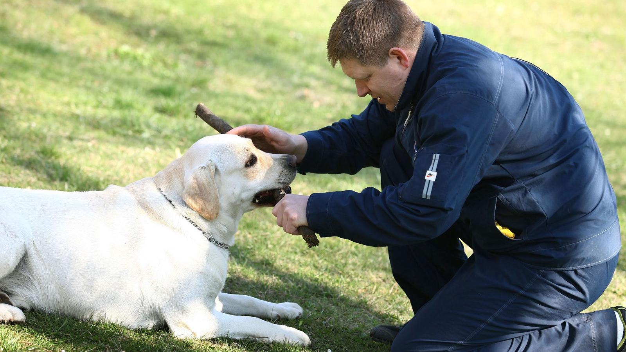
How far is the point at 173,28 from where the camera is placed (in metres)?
11.9

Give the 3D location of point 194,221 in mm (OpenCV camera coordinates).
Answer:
(-737, 281, 3633)

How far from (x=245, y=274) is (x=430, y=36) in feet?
7.87

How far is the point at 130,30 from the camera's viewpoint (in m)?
11.3

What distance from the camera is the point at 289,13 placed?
48.5 feet

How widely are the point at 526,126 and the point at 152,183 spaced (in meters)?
2.29

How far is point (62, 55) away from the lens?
959 cm

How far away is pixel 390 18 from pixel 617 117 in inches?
391

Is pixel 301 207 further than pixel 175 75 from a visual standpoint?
No

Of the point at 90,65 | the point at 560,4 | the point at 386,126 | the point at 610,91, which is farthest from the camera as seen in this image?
the point at 560,4

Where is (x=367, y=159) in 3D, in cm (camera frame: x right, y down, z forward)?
(41, -13, 441)

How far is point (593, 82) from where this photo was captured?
13.2 m

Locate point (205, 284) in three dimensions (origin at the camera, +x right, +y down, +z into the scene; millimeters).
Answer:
(-647, 659, 3527)

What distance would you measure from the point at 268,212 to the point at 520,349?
3.03 m

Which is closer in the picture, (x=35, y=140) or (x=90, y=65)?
(x=35, y=140)

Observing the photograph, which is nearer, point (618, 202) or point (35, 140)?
point (35, 140)

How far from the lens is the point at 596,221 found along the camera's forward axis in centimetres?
324

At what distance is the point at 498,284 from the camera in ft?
11.0

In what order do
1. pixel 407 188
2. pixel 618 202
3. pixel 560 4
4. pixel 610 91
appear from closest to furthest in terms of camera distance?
pixel 407 188 → pixel 618 202 → pixel 610 91 → pixel 560 4

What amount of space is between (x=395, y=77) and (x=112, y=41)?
8.78m

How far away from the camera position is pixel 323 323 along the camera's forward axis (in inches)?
159

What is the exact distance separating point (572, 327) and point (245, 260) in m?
2.49

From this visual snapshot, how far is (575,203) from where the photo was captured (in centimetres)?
318
